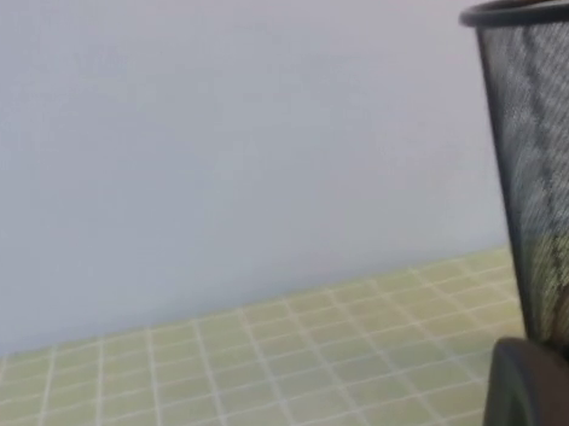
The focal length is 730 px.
Prompt: I'm trying to figure out how much farther back point 290,231 is than point 522,124. Any idea? (Unit: inches)
Response: Around 13.6 inches

Prompt: Determine whether point 111,281 is positioned at a distance of less than 21 inches from the camera.
Response: Nope

Prompt: Which is the more faraway one, point 346,101 or point 249,400?
Response: Point 346,101

Prompt: What distance separates point 110,89 from the camera? (Unit: inches)
Response: Around 27.1 inches

Prompt: Please report the distance between the lens and point 38,303. (Unit: inches)
Response: Around 28.3 inches

